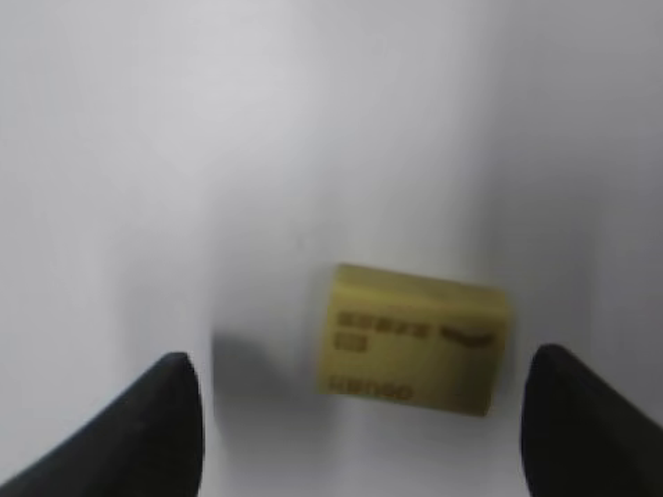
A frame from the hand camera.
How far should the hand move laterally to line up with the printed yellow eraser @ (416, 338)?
right by 0.008 m
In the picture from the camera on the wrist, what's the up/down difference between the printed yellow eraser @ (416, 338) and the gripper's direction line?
up by 0.014 m
